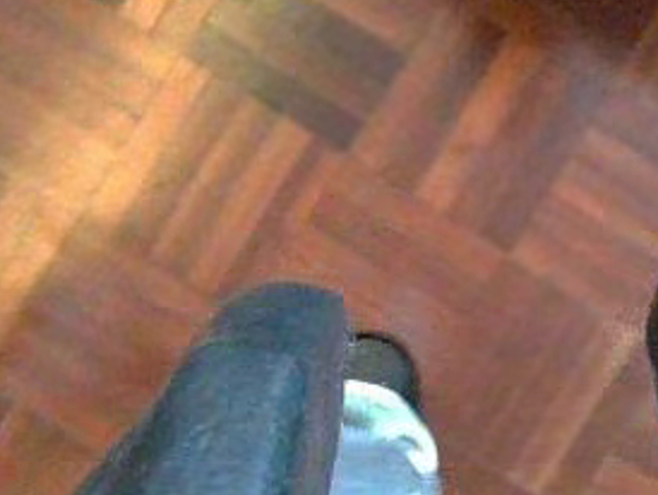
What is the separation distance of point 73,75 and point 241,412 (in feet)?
2.102

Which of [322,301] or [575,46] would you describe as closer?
[322,301]

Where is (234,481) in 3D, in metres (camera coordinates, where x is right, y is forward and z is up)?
(-0.006, 0.061, -0.015)

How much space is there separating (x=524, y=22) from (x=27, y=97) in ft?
1.117

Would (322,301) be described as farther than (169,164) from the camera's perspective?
No

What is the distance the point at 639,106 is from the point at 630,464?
249mm

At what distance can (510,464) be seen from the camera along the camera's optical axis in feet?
2.141

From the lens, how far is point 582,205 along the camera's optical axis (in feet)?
2.109

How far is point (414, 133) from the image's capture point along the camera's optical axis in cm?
65.3

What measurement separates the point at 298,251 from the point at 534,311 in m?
0.167

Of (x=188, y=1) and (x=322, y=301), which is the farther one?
(x=188, y=1)

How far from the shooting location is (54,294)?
2.221 feet

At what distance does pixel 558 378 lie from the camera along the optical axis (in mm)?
649

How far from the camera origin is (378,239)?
0.657 m

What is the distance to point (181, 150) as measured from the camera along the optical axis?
66.8 cm

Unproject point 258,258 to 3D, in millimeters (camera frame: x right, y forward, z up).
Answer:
(-48, 662, -8)

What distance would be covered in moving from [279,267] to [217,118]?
0.359 feet

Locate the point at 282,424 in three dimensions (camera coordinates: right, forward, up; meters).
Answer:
(-0.003, 0.067, -0.012)

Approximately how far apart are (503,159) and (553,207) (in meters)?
0.048

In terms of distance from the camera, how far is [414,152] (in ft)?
2.145

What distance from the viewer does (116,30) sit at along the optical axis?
669 millimetres
